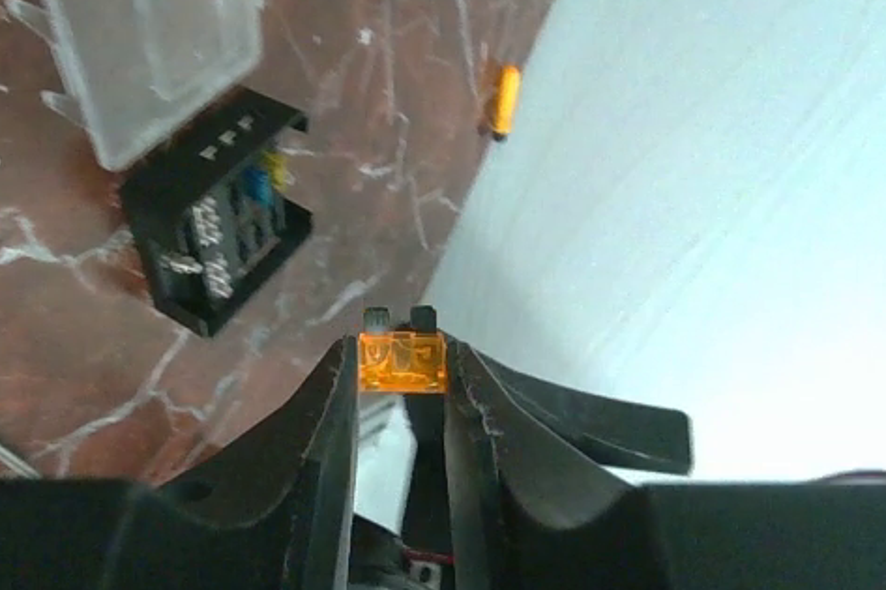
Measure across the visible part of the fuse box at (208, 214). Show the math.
True size: about 10.0 cm
Edge pixels: (148, 278), (303, 115)
Size in the image = sqrt((303 - 148)^2 + (278 - 115)^2) = 225 px
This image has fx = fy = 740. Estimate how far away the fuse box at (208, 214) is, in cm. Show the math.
Depth = focal length * true size / size in the image = 740 * 10.0 / 225 = 32.9 cm
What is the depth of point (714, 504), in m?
0.034
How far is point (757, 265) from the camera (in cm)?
73.0
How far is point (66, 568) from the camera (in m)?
0.032
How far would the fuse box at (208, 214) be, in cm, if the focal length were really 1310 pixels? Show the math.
Depth = focal length * true size / size in the image = 1310 * 10.0 / 225 = 58.2 cm
